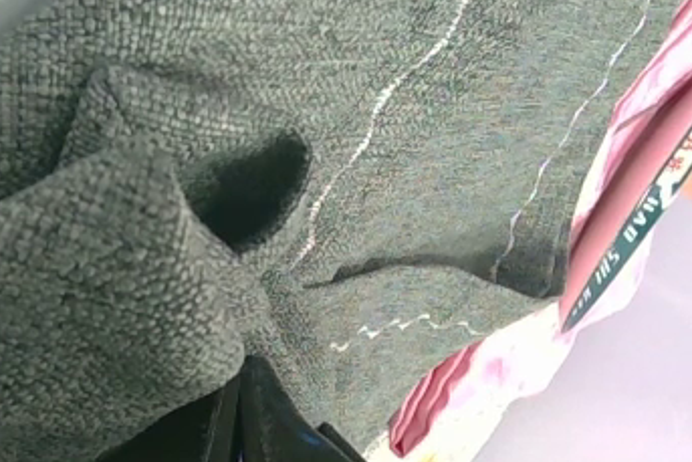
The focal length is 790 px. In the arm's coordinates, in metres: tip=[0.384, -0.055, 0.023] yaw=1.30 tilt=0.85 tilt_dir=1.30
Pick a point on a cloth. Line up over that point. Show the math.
Cloth: at (289, 134)
Where the gripper would land: (216, 351)
Error right in the image ≈ 0.011 m
Error up in the image ≈ 0.050 m
Image right, in the arm's axes = (cos(yaw), sin(yaw)) = (cos(1.30), sin(1.30)) = (0.267, 0.964)
Image up, in the arm's axes = (-sin(yaw), cos(yaw)) = (-0.964, 0.267)
Move = error right · image right + error up · image up = 0.011 · (0.267, 0.964) + 0.050 · (-0.964, 0.267) = (-0.045, 0.024) m
Goal = tip + move = (0.384, -0.055) + (-0.045, 0.024) = (0.339, -0.031) m
Length of the move = √((-0.045)² + 0.024²) = 0.051 m
Lined up already (within 0.02 m)? 0.051 ≥ 0.02, so no
